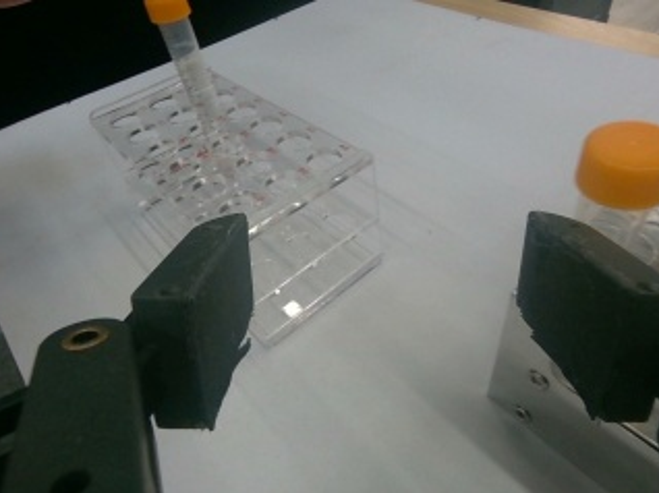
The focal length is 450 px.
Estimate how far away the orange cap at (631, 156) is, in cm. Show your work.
Actual size ≈ 2.1 cm
Edges: (619, 207), (640, 122)
Size in the image = √((640 − 619)² + (207 − 122)²) = 88 px
Depth = focal length × actual size / size in the image = 450 × 2.1 / 88 = 10.7 cm
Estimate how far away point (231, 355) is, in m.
0.087
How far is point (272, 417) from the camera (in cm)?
19.8
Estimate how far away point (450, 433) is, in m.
0.185
